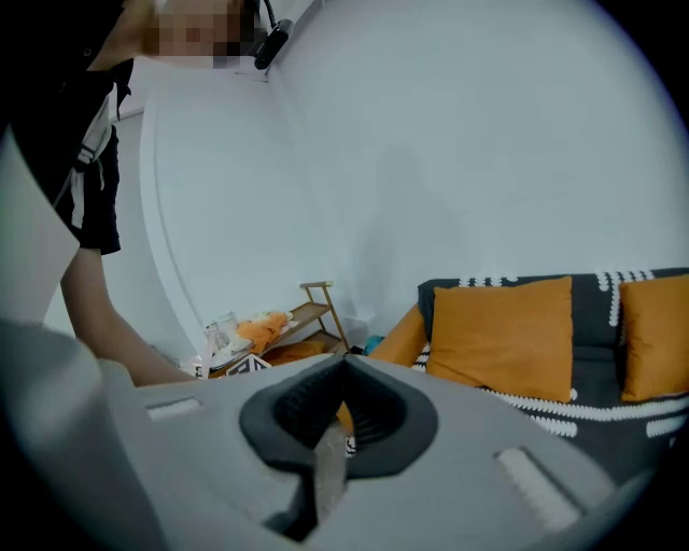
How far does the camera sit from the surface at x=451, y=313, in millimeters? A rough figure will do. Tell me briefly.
Close to 552 mm.
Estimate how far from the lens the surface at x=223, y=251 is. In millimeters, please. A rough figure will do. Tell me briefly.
851 mm or so.
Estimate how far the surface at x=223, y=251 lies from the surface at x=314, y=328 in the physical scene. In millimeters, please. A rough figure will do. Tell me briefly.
roughly 790 mm
